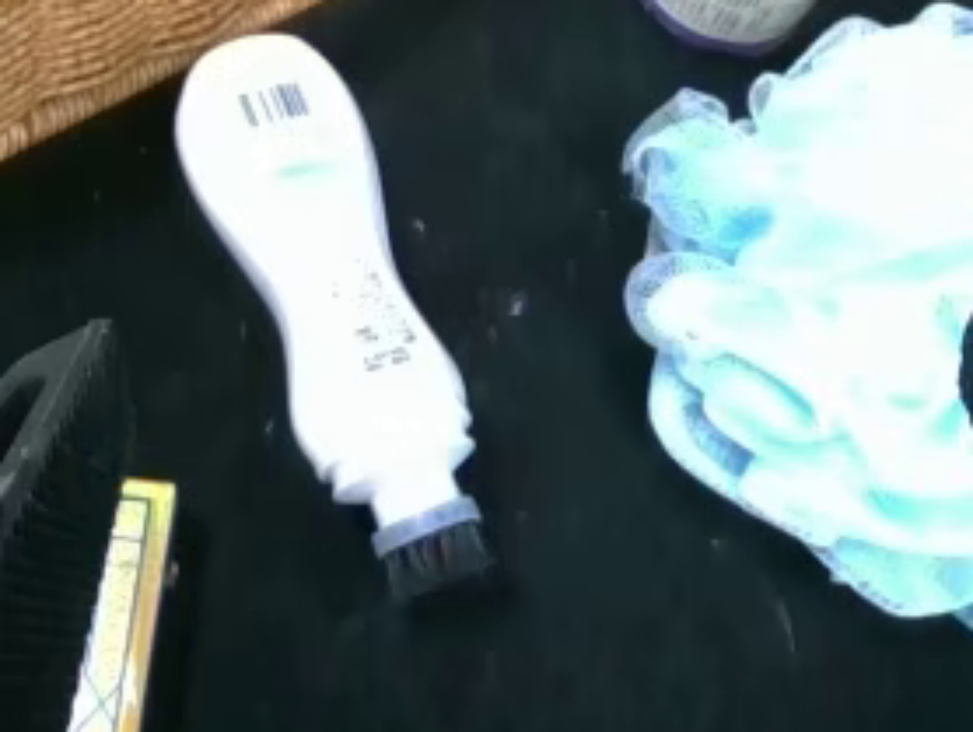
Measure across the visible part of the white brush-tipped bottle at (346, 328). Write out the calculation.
Actual span: about 14.6 cm
Endpoints: (233, 45), (447, 581)
Span in the image = sqrt((447 - 233)^2 + (581 - 45)^2) = 577 px
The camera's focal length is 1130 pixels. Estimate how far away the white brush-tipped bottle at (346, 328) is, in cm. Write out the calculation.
Depth = focal length * actual span / span in the image = 1130 * 14.6 / 577 = 28.6 cm
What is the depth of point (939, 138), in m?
0.248
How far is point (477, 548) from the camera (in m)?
0.265
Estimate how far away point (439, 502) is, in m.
0.266
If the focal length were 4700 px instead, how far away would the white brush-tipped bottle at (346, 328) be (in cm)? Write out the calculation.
Depth = focal length * actual span / span in the image = 4700 * 14.6 / 577 = 118.9 cm
